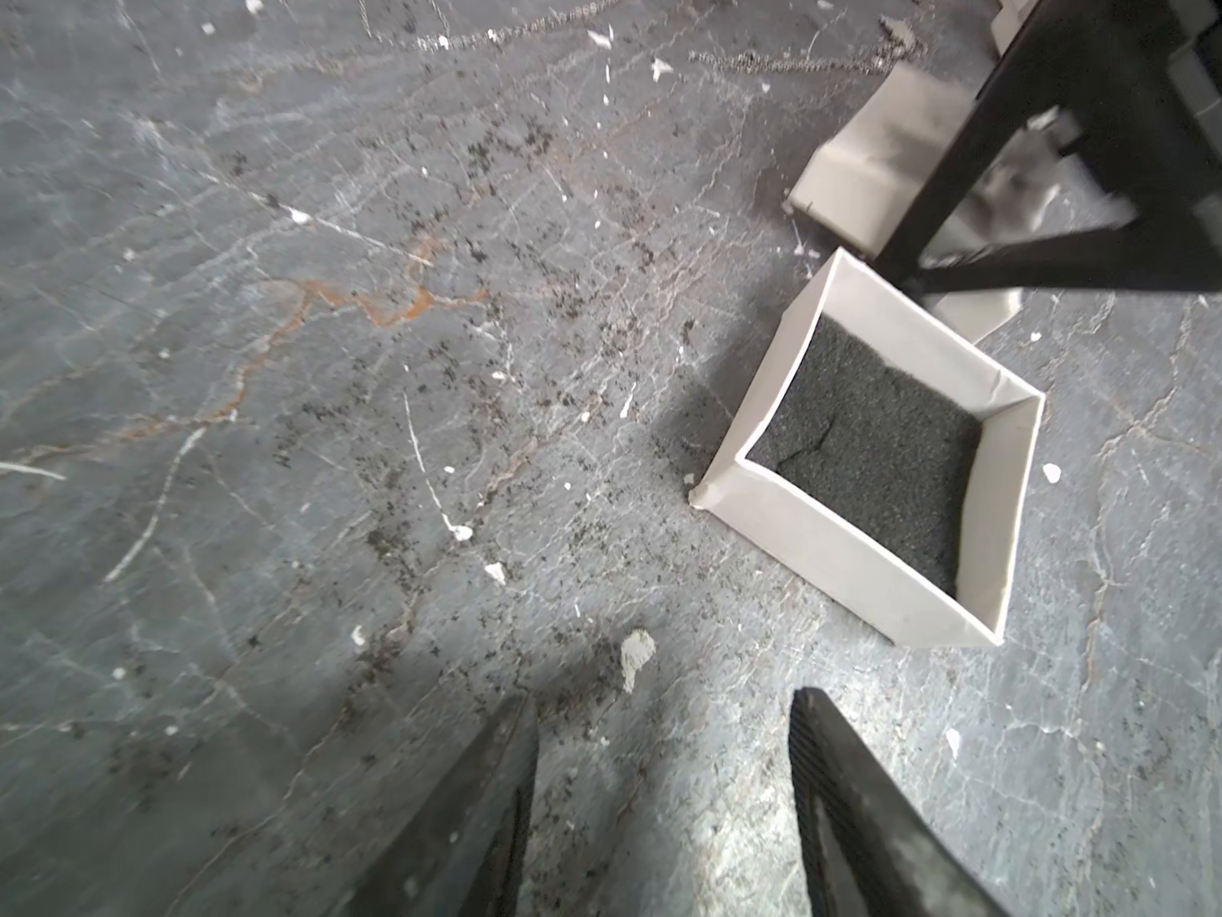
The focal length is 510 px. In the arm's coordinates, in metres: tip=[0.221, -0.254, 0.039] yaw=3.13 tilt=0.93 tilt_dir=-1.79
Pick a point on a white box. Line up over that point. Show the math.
White box: at (820, 546)
Where the gripper would land: (635, 720)
Error right in the image ≈ 0.040 m
Error up in the image ≈ 0.034 m
Image right, in the arm's axes = (cos(yaw), sin(yaw)) = (cos(3.13), sin(3.13)) = (-1.000, 0.012)
Image up, in the arm's axes = (-sin(yaw), cos(yaw)) = (-0.012, -1.000)
Move = error right × image right + error up × image up = 0.040 × (-1.000, 0.012) + 0.034 × (-0.012, -1.000) = (-0.040, -0.034) m
Goal = tip + move = (0.221, -0.254) + (-0.040, -0.034) = (0.181, -0.288) m
Distance to move = √((-0.040)² + (-0.034)²) = 0.052 m
Lined up before moving (within 0.02 m)? 0.052 ≥ 0.02, so no
